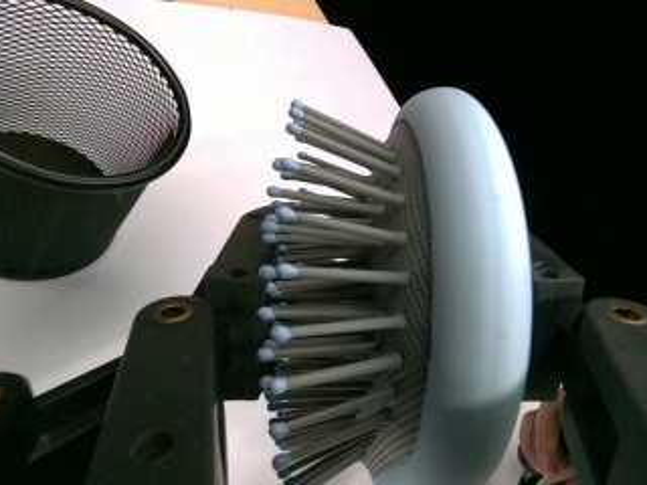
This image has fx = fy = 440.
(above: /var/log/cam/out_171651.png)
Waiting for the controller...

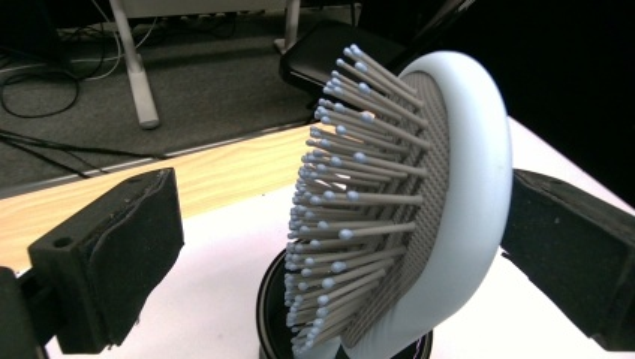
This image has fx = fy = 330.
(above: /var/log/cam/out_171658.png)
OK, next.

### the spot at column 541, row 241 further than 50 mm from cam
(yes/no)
Yes

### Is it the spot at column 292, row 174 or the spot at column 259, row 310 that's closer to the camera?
The spot at column 259, row 310

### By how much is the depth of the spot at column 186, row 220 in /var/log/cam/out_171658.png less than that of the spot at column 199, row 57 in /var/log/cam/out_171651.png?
68 mm

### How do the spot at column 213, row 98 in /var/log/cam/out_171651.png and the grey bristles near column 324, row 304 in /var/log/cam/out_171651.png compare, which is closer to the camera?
The grey bristles near column 324, row 304 in /var/log/cam/out_171651.png

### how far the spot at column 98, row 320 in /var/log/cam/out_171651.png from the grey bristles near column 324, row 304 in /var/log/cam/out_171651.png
186 mm

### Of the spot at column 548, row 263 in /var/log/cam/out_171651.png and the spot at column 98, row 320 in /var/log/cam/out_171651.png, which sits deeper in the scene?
The spot at column 98, row 320 in /var/log/cam/out_171651.png

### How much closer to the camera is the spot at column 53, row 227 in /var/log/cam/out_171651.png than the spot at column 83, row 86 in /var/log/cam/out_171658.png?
1159 mm

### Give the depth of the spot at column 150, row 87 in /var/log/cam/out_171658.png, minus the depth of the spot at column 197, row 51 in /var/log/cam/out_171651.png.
1037 mm

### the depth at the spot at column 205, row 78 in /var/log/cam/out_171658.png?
1500 mm

